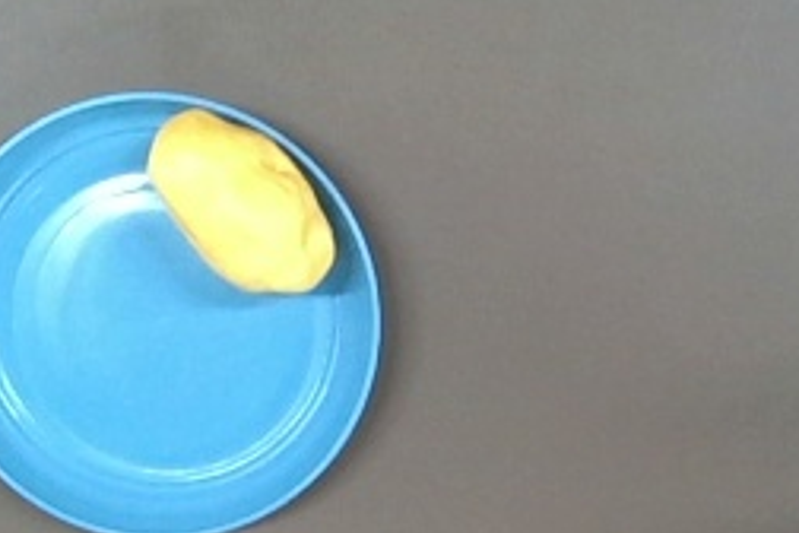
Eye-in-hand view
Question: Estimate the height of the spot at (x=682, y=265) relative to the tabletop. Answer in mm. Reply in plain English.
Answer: Measured up from the tabletop, the spot at (x=682, y=265) is at 0 millimeters.

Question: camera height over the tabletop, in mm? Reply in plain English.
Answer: The camera is 561 millimeters above the tabletop.

